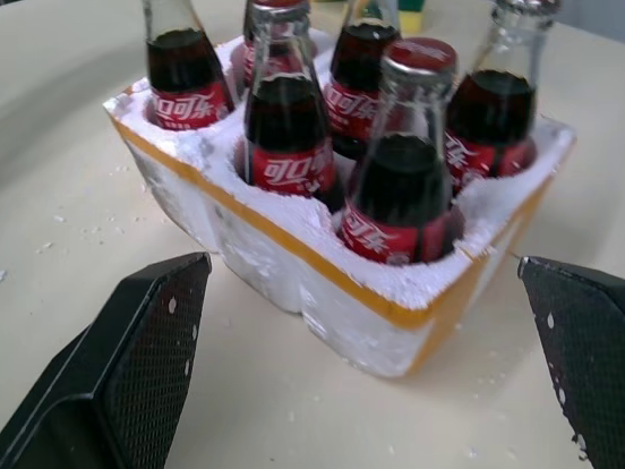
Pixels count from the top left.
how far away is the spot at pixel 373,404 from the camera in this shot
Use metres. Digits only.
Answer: 0.264
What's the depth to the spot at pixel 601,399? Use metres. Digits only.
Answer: 0.073
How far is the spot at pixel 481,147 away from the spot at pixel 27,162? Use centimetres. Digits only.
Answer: 41.4
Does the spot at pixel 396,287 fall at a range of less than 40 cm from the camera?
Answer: yes
